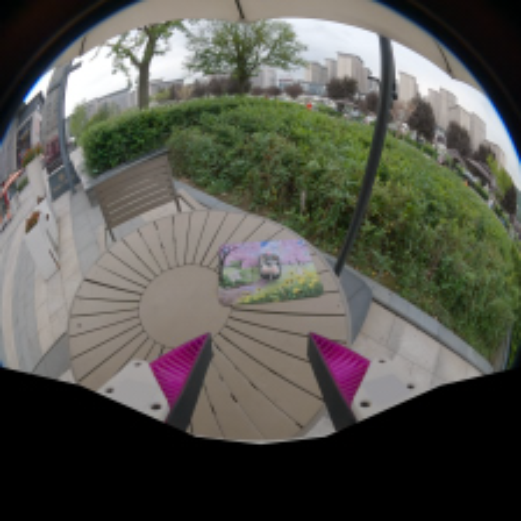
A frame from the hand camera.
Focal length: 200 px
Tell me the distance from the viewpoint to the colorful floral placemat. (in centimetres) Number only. 56.8
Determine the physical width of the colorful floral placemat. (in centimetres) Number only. 26.2
